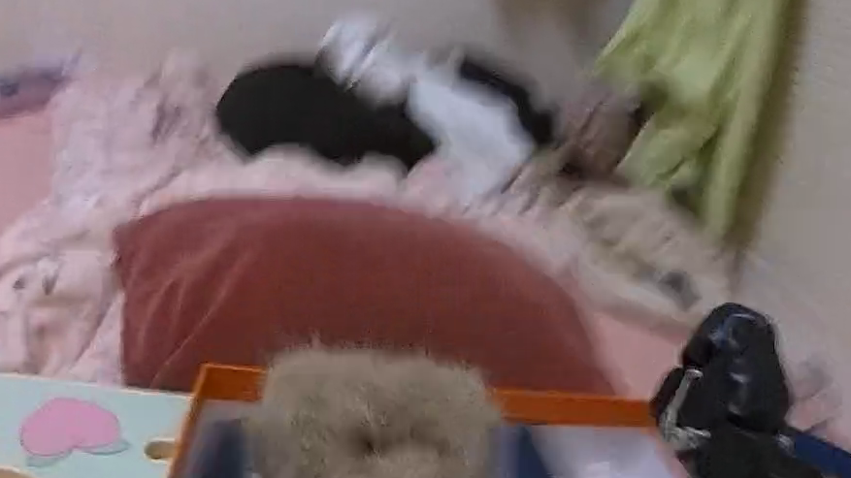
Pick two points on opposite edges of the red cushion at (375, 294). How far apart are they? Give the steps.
Actual size ≈ 35.1 cm
Edge pixels: (121, 291), (575, 297)
Size in pixels = √((575 - 121)² + (297 - 291)²) = 454 px
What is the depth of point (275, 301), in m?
0.36
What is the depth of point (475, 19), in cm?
128.9
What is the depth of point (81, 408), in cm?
31.5
